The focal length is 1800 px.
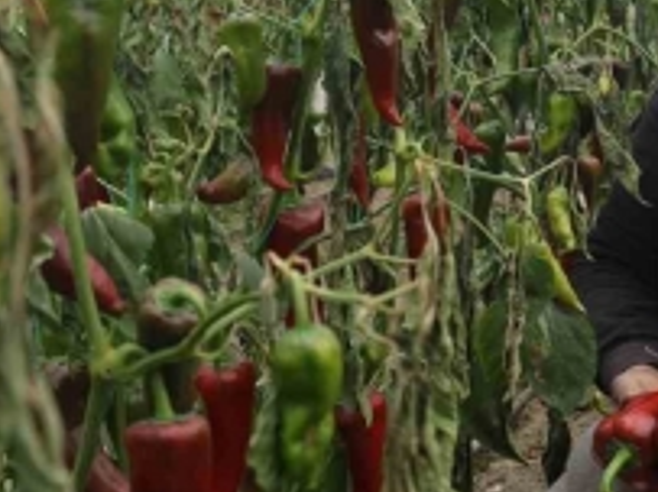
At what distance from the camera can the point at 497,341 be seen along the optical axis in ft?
6.02

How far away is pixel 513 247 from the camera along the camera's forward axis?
73.1 inches

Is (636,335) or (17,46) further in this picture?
(636,335)

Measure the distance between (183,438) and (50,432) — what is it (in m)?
0.52

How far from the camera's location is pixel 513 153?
2322 mm

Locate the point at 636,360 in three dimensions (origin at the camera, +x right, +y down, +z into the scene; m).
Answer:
(0.37, 0.14, 2.19)

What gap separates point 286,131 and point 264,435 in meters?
0.52

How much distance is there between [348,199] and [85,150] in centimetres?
89

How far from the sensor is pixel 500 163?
7.41 feet

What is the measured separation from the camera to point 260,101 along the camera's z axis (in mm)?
1737

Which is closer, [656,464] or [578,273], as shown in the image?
[656,464]

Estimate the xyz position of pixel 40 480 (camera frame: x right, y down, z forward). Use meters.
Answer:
(-0.11, 0.09, 0.69)

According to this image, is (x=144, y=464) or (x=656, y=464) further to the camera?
(x=656, y=464)

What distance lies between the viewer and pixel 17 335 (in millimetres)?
691

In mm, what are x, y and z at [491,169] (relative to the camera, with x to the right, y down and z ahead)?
(204, -96, 2260)

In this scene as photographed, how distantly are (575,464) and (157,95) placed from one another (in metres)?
0.69

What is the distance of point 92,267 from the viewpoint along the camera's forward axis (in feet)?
4.56

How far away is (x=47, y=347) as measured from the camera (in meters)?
1.75

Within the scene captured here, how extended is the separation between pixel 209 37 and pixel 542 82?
0.44 m

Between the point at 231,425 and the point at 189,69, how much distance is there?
877mm

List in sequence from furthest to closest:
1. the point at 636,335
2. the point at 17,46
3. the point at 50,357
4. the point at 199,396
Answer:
the point at 636,335 → the point at 50,357 → the point at 199,396 → the point at 17,46

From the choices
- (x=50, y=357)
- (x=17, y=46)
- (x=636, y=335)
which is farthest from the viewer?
(x=636, y=335)

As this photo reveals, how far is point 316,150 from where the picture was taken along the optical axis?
1.99m
